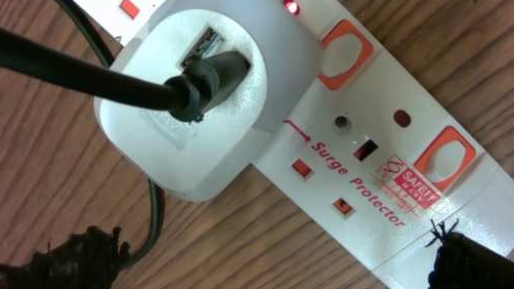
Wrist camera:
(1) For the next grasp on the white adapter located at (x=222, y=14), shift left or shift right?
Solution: left
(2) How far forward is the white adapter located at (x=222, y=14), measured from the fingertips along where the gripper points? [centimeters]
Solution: 1.5
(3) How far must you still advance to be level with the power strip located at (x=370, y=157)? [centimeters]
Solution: 3.4
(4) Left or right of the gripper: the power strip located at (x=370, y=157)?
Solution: right
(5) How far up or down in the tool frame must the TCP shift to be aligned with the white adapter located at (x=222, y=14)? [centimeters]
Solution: 6.2 up
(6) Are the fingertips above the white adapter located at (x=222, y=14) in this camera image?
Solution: no
